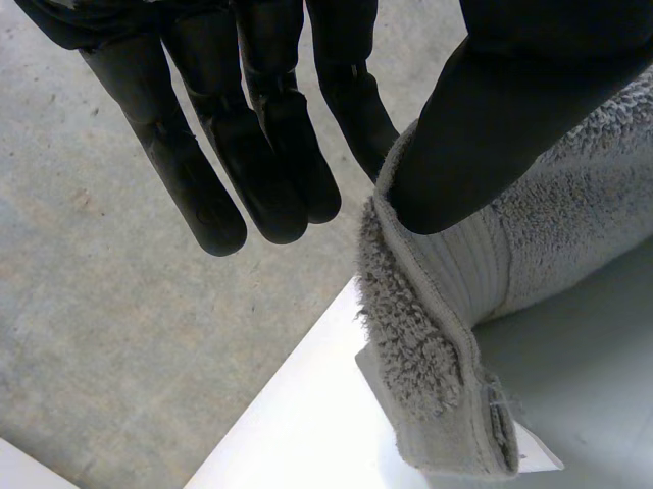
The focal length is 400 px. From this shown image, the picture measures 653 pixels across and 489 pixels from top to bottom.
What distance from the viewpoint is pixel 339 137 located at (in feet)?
2.402

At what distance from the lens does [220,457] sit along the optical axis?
0.593 m

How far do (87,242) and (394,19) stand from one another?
68.3 centimetres

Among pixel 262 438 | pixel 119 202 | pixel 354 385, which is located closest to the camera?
pixel 354 385

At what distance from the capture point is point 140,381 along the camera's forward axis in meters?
0.622

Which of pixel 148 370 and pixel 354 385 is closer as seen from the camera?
pixel 354 385

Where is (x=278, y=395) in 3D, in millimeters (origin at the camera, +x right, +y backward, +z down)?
(-73, -588, 218)

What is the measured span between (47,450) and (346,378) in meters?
0.478

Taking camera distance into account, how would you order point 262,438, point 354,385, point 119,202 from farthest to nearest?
point 119,202 → point 262,438 → point 354,385

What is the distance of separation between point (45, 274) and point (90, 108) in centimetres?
26.3

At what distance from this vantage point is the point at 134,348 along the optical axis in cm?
62.2

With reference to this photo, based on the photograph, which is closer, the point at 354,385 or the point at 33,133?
the point at 354,385

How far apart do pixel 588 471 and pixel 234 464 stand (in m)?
0.454

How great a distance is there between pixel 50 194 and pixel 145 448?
41.8 cm

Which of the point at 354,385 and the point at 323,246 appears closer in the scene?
the point at 354,385

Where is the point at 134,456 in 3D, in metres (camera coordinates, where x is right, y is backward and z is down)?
(-0.300, -0.616, 0.325)

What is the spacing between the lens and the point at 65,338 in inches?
23.44

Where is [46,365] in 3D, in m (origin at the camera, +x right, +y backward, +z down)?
(-0.416, -0.587, 0.174)

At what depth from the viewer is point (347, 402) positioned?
40.9 centimetres

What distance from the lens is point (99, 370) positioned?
60.6cm

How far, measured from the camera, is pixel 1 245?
576 millimetres

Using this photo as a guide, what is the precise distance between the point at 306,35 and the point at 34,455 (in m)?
0.805

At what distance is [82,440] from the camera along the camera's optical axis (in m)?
0.596
